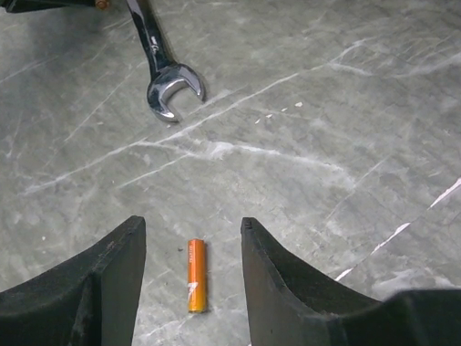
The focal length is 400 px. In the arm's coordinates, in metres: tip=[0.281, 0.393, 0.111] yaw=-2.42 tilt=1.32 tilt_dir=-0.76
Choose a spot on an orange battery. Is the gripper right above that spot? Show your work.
Orange battery: pixel (198, 268)
Going straight down, the gripper lands at: (255, 273)
Gap right in the image ≈ -0.034 m
Gap up in the image ≈ 0.004 m
Image right, in the arm's axes = (cos(yaw), sin(yaw)) = (cos(-2.42), sin(-2.42)) = (-0.751, -0.661)
Image up, in the arm's axes = (-sin(yaw), cos(yaw)) = (0.661, -0.751)
Move = gap right × image right + gap up × image up = -0.034 × (-0.751, -0.661) + 0.004 × (0.661, -0.751) = (0.028, 0.019) m
Target = tip + move = (0.281, 0.393) + (0.028, 0.019) = (0.309, 0.412) m
Length of the move = √(0.028² + 0.019²) = 0.034 m
Lined up (within 0.02 m)? 0.034 ≥ 0.02, so no
